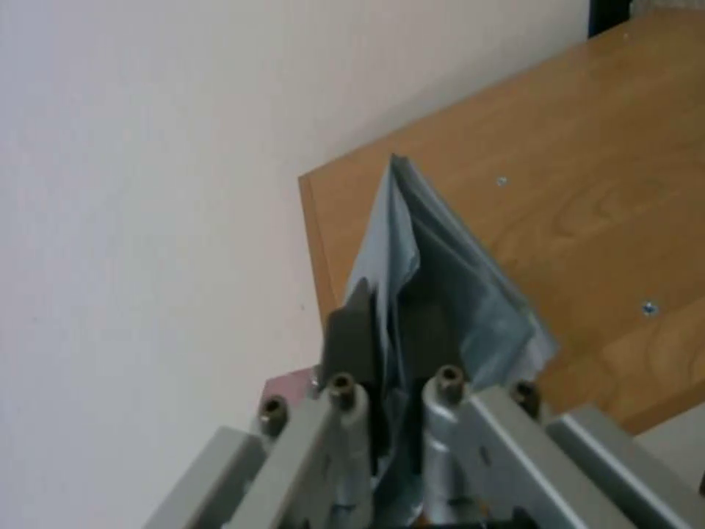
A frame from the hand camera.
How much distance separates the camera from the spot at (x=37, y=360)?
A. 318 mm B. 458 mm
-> B
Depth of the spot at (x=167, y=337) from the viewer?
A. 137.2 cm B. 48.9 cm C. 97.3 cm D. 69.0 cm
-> B
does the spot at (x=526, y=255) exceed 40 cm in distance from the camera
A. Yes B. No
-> B
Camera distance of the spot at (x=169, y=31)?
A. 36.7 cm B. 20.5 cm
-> A
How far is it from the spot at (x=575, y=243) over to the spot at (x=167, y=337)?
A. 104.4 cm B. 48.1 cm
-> B
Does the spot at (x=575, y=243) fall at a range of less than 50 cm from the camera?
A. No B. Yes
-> B
